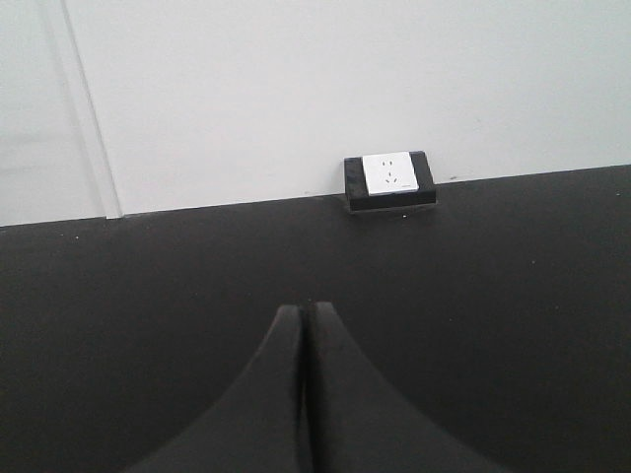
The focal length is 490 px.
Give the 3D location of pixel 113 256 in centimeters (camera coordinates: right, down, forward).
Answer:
(-29.1, 6.5, 73.7)

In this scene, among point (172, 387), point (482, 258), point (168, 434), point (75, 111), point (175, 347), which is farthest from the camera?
point (75, 111)

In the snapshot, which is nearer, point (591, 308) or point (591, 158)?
point (591, 308)

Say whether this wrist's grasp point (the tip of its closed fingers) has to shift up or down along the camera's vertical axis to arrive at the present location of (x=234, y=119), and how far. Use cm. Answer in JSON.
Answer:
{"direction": "up", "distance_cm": 19.4}

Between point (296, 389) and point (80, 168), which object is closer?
point (296, 389)

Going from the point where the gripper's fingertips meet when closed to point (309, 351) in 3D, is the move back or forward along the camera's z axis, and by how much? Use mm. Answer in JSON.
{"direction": "back", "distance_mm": 18}

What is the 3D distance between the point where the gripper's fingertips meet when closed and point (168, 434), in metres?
0.359

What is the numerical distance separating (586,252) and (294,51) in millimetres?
527

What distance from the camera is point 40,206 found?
88.3 cm

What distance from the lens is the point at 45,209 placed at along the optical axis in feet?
2.908

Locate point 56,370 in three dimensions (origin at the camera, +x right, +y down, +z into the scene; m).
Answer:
(-0.259, 0.162, 0.506)

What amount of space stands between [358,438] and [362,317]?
0.495 meters

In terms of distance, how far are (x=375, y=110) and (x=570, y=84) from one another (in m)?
0.339

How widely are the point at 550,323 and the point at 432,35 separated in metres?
0.506

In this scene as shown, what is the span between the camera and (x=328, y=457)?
0.071 m

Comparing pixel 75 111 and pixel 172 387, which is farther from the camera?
pixel 75 111

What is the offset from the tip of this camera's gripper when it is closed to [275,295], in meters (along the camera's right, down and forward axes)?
(-0.039, 0.072, 0.487)

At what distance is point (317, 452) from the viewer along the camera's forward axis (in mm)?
96

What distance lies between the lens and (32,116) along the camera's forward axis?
0.816 metres

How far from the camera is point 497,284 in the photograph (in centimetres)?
58.9

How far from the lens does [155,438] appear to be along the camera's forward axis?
415 mm

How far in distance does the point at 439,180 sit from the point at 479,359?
499 millimetres

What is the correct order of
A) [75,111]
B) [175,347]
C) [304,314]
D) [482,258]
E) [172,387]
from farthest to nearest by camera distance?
[75,111] > [482,258] > [175,347] > [172,387] > [304,314]

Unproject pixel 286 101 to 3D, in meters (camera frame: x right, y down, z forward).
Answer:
(-0.035, -0.195, 0.842)

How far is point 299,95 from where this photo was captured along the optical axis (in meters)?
0.839

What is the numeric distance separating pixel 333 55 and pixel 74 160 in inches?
18.96

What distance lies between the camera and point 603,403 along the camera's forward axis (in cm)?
41.1
